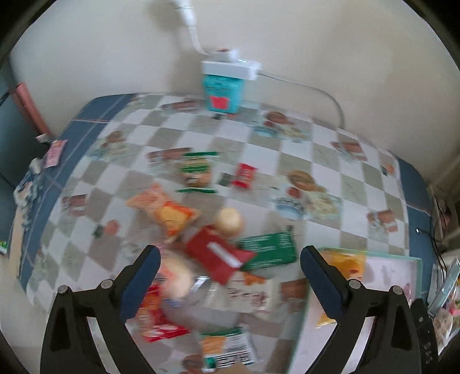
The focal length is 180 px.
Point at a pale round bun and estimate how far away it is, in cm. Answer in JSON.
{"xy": [228, 220], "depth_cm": 22.4}
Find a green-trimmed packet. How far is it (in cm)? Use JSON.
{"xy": [197, 173], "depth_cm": 27.2}
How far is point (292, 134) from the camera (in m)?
0.347
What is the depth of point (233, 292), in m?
0.197
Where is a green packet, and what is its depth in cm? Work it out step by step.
Position in the image: (270, 253)
Edge pixels: (264, 234), (270, 267)
Size in the image = √((270 - 264)² + (267 - 234)²) = 34 px
True size ≈ 4.3 cm
Depth = focal length × true size / size in the image = 180 × 4.3 / 34 = 22.8 cm
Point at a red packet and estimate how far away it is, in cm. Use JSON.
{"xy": [218, 256], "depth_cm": 19.8}
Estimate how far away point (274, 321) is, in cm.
19.2
